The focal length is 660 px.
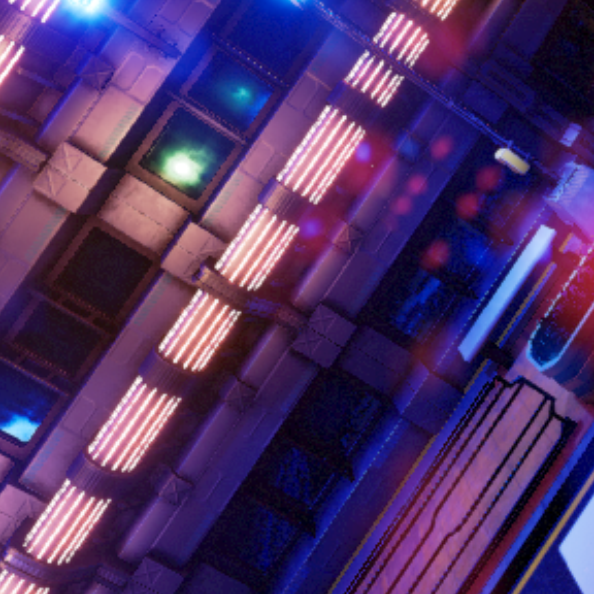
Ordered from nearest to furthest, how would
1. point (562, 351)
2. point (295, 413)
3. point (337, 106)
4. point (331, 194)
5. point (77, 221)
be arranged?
point (562, 351), point (337, 106), point (331, 194), point (77, 221), point (295, 413)

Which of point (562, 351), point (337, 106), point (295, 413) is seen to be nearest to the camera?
point (562, 351)

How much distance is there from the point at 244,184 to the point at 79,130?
2.63m

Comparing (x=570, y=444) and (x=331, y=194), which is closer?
(x=570, y=444)

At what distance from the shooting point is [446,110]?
10.6 meters

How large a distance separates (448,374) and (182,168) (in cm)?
582

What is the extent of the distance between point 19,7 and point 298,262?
18.1 ft

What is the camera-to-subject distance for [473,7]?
1049 cm

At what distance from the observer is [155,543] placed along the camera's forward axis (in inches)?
492

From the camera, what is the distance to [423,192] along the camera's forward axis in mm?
10936

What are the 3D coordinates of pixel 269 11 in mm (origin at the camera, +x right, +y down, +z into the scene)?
(-466, -4930, 11089)

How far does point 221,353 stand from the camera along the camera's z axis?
36.5 feet

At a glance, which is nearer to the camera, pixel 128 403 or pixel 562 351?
pixel 562 351

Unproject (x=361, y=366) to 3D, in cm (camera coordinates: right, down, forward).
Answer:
(124, 117, 1209)

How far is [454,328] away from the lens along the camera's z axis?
11.6 meters

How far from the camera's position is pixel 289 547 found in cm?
1302

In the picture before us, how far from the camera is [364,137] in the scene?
10.3 meters

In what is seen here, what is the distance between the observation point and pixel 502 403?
32.8 feet

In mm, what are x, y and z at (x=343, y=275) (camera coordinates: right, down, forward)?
(845, -414, 11326)

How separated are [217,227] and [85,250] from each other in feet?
7.91

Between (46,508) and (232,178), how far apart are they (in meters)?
6.01

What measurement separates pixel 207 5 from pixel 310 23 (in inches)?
68.8

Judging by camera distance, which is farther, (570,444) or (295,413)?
(295,413)
